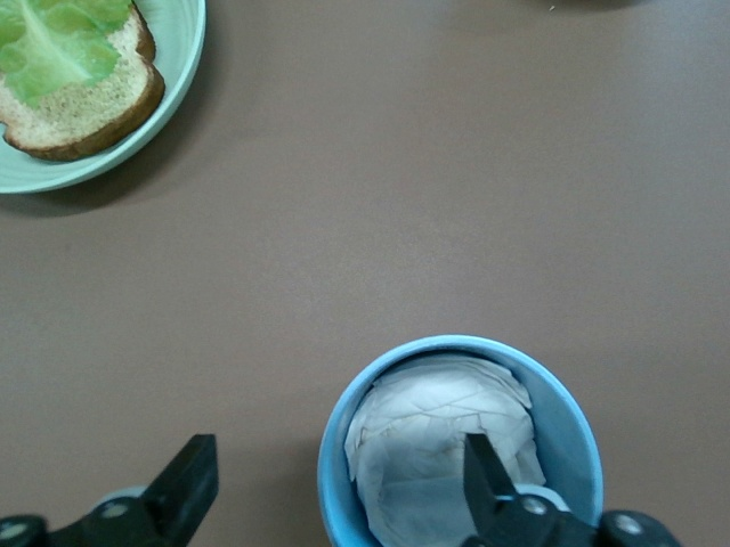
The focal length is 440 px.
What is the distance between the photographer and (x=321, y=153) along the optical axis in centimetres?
24.8

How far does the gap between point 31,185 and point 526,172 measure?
26.3 centimetres

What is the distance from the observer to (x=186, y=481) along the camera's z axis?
0.418 ft

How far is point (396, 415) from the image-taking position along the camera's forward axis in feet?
0.53

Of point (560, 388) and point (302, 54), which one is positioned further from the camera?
point (302, 54)

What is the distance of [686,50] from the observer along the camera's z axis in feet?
0.80

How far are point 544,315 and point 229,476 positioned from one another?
0.18 meters

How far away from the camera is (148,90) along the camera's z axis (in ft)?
0.80

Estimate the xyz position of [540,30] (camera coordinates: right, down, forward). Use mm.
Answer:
(98, -142, 251)

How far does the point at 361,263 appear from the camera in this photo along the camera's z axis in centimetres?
23.5

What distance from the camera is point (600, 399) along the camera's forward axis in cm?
21.5

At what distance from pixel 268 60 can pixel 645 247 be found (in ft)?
0.77

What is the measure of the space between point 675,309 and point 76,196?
33.1 centimetres

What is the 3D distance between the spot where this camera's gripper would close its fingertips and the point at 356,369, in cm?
6.4

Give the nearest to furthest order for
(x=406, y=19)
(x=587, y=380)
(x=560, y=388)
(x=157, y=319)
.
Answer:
(x=560, y=388) → (x=587, y=380) → (x=157, y=319) → (x=406, y=19)

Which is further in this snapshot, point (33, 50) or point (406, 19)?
point (406, 19)

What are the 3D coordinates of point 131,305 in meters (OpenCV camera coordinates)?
(-0.130, 0.015, 0.241)

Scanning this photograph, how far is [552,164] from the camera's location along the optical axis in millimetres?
237

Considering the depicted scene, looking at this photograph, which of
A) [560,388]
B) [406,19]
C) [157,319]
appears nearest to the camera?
[560,388]

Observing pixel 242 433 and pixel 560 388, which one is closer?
pixel 560 388

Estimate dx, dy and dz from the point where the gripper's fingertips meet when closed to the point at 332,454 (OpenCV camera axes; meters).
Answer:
(-0.003, 0.003, 0.000)

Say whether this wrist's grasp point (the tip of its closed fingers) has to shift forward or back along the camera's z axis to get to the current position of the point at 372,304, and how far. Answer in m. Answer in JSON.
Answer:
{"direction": "forward", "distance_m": 0.067}

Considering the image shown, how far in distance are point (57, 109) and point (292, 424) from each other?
0.21 metres

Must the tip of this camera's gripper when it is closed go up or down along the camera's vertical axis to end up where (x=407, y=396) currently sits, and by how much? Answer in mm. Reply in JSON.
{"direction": "up", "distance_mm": 18}

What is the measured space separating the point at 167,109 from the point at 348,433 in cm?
18.8

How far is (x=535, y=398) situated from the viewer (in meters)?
0.17

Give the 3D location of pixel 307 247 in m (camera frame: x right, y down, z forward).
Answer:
(-0.033, -0.017, 0.239)
